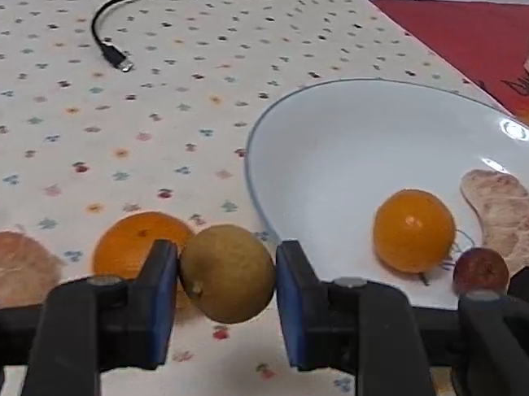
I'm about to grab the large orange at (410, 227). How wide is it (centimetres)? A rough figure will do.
4 cm
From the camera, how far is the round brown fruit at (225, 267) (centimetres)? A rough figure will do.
14 cm
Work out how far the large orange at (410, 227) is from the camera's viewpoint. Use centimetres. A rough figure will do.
25 cm
